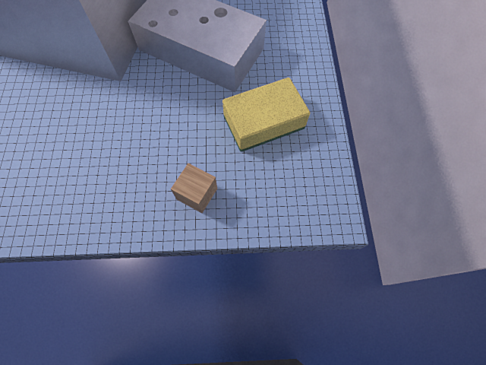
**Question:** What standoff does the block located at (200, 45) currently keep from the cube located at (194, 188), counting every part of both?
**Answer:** 14 cm

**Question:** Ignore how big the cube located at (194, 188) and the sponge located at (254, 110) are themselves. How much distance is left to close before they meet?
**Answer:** 6 cm

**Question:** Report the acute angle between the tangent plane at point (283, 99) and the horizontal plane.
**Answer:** 0°

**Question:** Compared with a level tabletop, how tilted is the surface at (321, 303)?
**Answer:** 0°

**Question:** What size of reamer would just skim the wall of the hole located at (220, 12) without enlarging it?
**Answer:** 2 cm

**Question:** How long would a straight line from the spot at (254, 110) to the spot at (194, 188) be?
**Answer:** 13 cm

